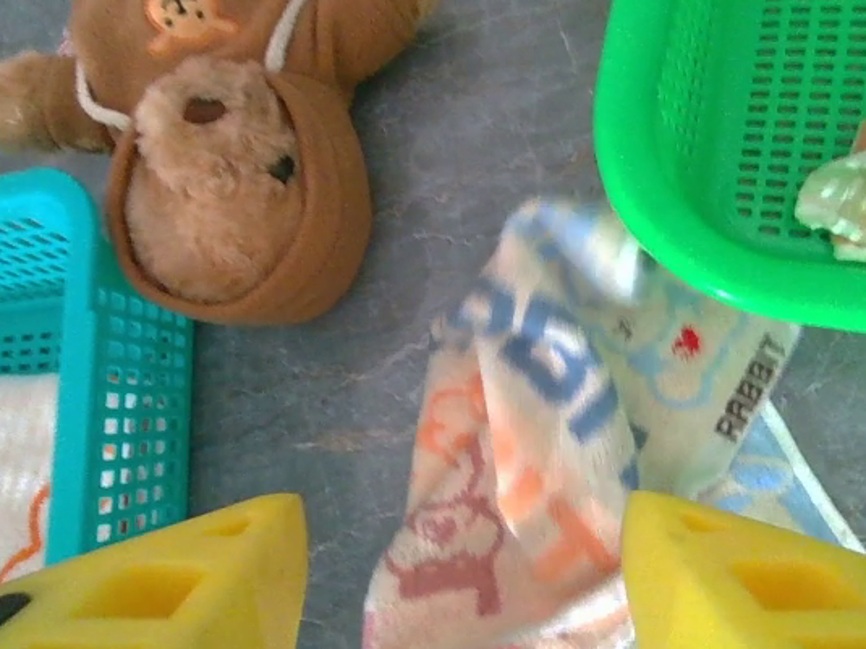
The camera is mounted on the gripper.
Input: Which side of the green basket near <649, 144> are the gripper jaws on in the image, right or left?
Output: Left.
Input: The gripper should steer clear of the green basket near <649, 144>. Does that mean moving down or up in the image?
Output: Down.
